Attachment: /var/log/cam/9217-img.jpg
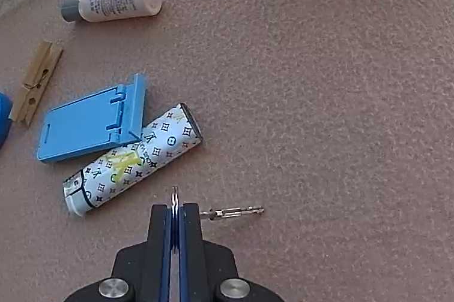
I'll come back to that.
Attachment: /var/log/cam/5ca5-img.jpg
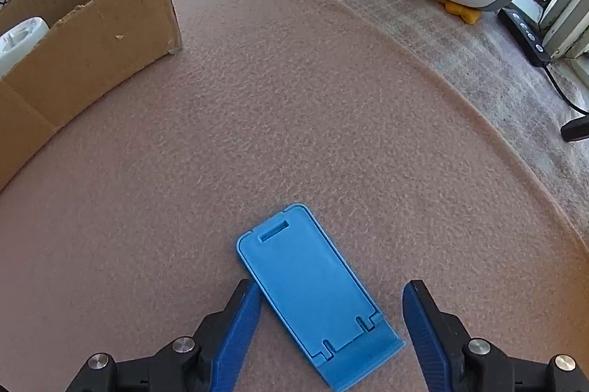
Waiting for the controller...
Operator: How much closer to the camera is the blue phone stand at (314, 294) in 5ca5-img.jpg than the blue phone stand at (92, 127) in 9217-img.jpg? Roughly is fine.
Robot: 8 cm
